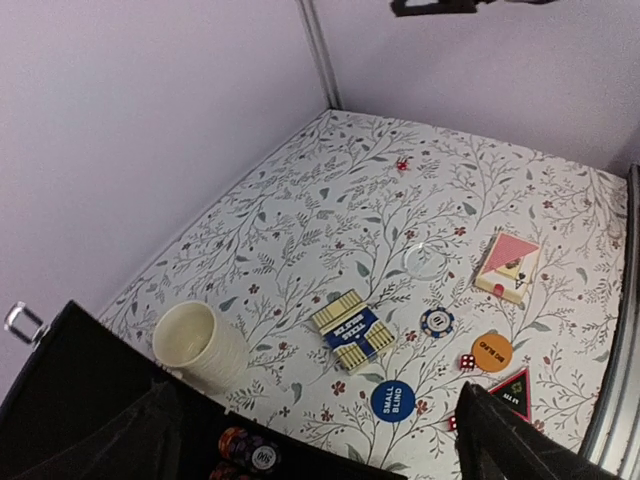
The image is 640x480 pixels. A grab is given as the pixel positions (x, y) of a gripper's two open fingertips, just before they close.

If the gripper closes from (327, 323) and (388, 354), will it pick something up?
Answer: No

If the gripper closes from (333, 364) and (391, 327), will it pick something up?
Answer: Yes

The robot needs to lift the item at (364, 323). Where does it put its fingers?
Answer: [[322, 351], [380, 312]]

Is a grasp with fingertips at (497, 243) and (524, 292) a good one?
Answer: No

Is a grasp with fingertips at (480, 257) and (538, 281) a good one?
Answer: Yes

